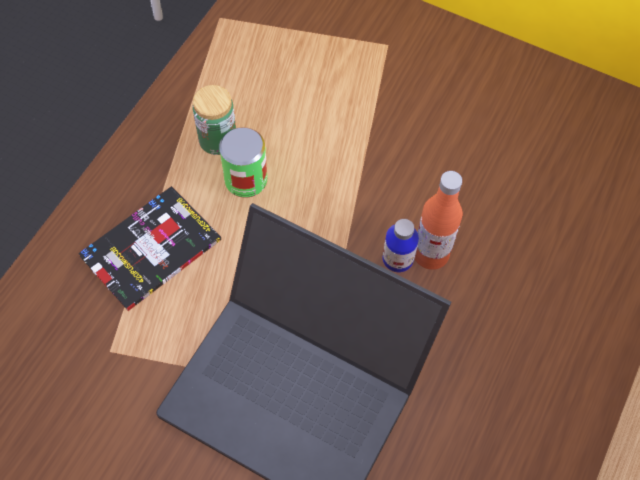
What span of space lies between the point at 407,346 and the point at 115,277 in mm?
486

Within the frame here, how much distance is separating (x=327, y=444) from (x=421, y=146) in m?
0.561

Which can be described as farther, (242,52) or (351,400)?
(242,52)

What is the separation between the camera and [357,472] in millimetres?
1275

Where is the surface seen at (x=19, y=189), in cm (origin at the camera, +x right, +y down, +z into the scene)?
(-85.6, -14.4, 250.4)

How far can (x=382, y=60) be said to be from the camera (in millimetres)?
1644

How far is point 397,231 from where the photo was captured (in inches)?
53.32

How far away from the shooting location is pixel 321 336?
1348mm

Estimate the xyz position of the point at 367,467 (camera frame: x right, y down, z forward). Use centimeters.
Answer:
(6.9, 33.1, 127.9)

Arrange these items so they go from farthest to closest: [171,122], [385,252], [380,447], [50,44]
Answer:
[50,44] > [171,122] > [385,252] > [380,447]

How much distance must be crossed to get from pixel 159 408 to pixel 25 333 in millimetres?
255

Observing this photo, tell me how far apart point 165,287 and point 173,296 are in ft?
0.070

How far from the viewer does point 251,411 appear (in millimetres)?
1315

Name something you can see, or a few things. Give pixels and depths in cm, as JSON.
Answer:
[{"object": "bottle", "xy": [439, 223], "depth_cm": 131.5}, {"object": "jar", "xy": [213, 116], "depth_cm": 143.8}]

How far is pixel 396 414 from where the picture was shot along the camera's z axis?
1.316 metres

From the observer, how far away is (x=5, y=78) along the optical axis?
2687mm

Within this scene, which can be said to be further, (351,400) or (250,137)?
(250,137)

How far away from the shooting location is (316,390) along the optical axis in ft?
4.366
